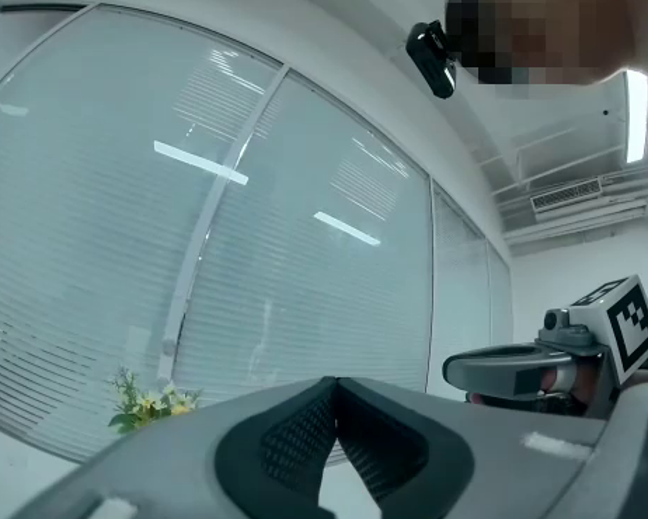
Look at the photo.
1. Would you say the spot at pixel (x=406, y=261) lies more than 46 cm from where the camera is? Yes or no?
yes
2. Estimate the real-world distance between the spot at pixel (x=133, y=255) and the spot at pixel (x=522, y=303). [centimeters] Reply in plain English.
The spot at pixel (x=133, y=255) and the spot at pixel (x=522, y=303) sit about 360.3 cm from each other.
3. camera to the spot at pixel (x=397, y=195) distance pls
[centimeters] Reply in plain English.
The distance from the camera to the spot at pixel (x=397, y=195) comes out to 104.8 cm.
